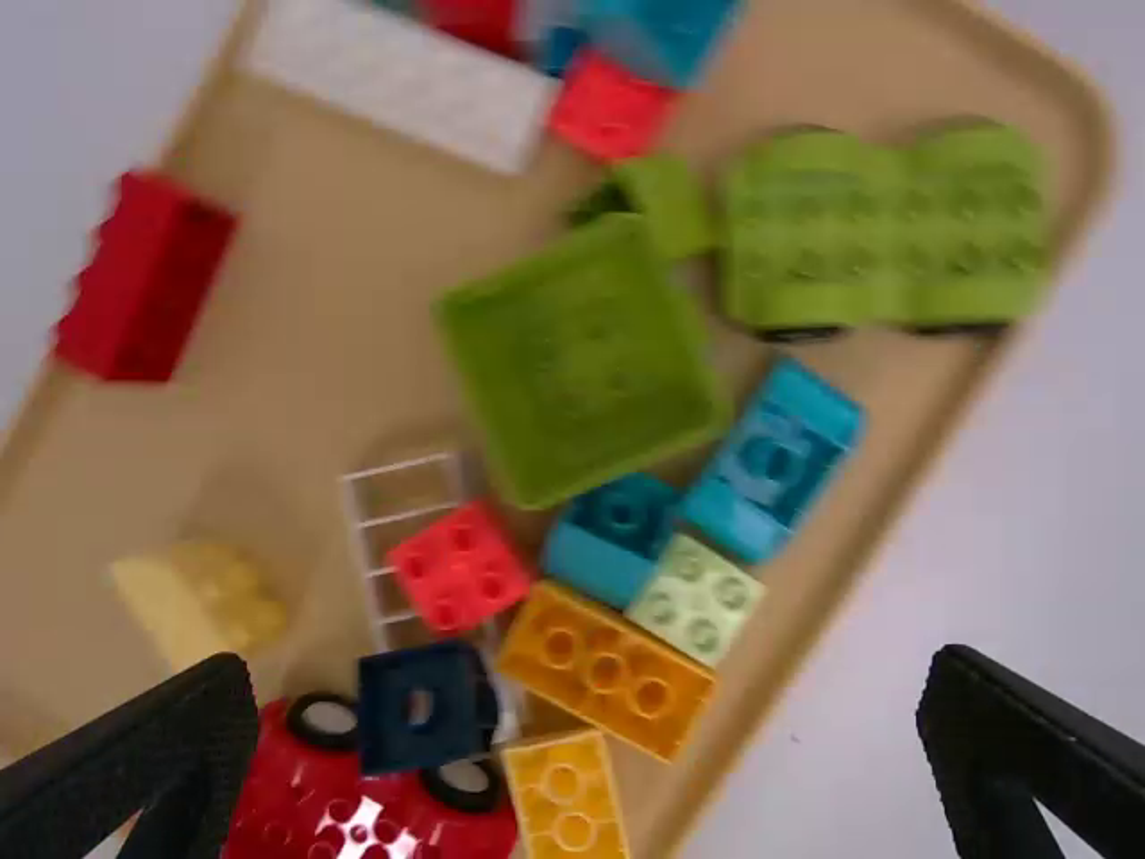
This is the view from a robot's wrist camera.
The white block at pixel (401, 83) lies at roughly 8.7 in from the camera.
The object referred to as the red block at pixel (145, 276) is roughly 2.6 in long.
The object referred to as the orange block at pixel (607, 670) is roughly 2.5 in long.
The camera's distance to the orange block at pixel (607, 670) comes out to 8.7 in.
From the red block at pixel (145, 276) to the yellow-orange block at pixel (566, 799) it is 8.2 in.
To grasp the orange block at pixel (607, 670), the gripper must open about 1.4 in.
